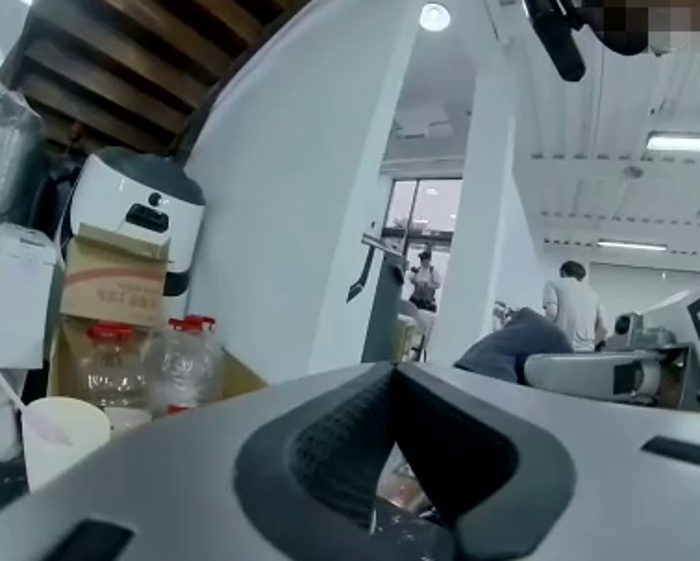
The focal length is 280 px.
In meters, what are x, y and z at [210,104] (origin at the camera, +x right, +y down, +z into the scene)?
(-0.903, -1.043, 1.461)

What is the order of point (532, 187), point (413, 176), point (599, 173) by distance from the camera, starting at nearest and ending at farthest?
1. point (599, 173)
2. point (532, 187)
3. point (413, 176)

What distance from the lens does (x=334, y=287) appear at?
2.559ft

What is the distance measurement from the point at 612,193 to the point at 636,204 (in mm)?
511

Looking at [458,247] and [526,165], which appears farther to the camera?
[526,165]

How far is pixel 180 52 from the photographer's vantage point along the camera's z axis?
1134 millimetres

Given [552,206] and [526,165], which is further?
[552,206]

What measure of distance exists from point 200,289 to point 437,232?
530.5 centimetres

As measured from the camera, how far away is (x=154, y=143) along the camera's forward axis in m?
1.644

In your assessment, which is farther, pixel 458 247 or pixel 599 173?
pixel 599 173

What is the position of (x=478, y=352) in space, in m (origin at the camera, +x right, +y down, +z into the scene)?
(0.086, 0.052, 0.181)

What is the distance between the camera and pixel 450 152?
5.340 meters

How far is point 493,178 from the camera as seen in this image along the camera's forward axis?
1.301 m

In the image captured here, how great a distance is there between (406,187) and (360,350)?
5.882 metres

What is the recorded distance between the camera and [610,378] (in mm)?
128

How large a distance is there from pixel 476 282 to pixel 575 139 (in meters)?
2.090

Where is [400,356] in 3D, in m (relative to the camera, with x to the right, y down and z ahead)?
(0.282, 0.439, 1.590)

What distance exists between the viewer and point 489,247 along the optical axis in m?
1.282

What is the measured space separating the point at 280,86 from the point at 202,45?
1.915 feet

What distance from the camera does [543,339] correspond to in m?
0.170

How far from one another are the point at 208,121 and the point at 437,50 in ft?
10.635

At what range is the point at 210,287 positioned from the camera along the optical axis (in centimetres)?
117.6

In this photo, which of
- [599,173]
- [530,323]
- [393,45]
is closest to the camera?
[530,323]
